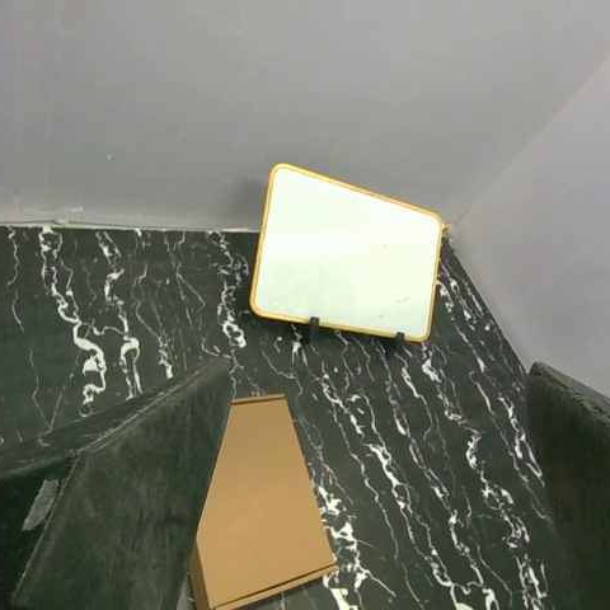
(1) How far forward along the gripper's axis does the box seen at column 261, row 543 sit relative to the gripper's fingertips?
Solution: 0.055 meters forward.
(2) How far should the hand move laterally to line up with the box?
Solution: About 0.117 meters left.
